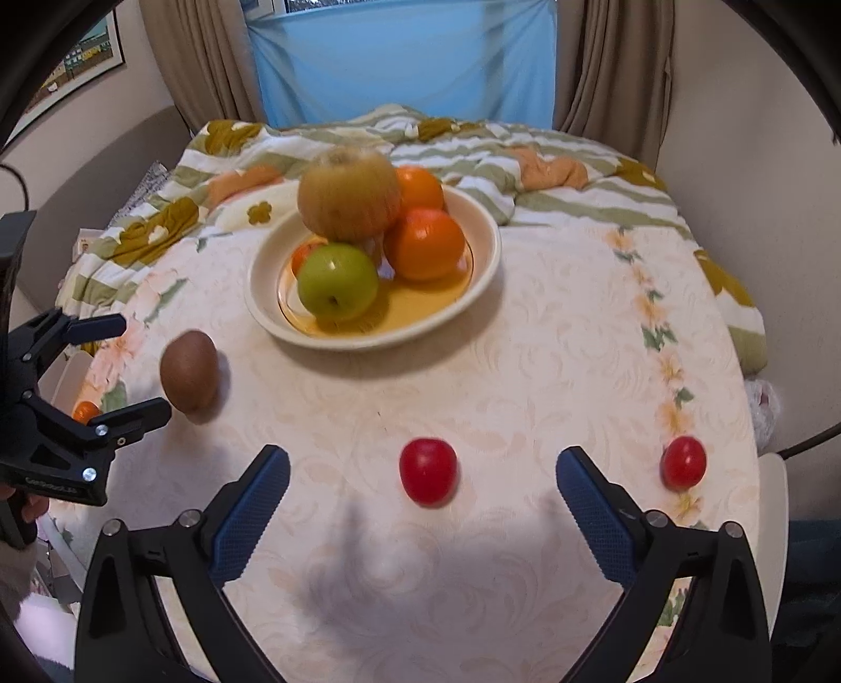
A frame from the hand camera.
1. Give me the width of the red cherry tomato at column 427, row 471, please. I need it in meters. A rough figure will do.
Just about 0.03 m.
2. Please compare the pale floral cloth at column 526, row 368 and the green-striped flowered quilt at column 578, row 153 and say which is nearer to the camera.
The pale floral cloth is the nearer one.
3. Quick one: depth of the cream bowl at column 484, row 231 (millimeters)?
Roughly 237 mm from the viewpoint.
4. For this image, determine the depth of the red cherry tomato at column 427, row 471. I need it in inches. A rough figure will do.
6 in or so.
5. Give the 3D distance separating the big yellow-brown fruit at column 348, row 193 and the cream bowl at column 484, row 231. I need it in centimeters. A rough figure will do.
Roughly 11 cm in a straight line.
